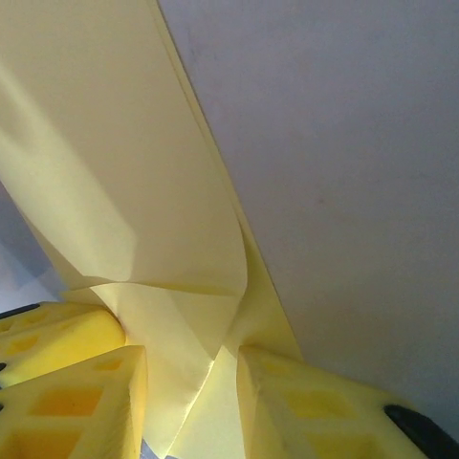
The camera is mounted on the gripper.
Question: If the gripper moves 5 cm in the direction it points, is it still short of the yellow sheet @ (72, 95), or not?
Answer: no

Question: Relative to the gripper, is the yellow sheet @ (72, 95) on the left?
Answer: yes

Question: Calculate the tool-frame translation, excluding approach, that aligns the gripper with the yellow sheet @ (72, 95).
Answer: 2.8 cm left / 6.1 cm up

